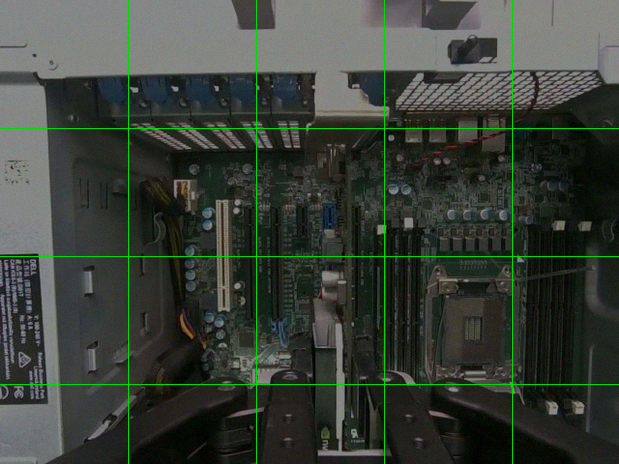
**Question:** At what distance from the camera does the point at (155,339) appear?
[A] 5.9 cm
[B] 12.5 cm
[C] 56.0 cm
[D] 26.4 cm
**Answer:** D

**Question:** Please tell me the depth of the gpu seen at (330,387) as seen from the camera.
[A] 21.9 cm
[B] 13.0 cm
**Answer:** B

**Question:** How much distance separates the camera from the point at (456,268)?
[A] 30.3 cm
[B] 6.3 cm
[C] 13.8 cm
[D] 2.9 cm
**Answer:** A

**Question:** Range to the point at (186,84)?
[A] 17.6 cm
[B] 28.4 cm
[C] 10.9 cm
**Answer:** A

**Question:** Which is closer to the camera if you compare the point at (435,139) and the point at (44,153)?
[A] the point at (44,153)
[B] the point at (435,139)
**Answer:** A

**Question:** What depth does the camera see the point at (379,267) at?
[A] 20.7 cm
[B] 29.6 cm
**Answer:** B

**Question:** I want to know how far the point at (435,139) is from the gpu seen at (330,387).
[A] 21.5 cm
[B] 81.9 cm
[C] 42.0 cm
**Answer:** A

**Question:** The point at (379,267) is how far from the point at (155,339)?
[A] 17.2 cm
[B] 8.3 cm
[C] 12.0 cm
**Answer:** A

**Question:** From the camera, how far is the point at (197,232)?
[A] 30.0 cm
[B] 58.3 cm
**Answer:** A

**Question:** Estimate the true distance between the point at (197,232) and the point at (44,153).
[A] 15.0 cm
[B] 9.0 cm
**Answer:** A

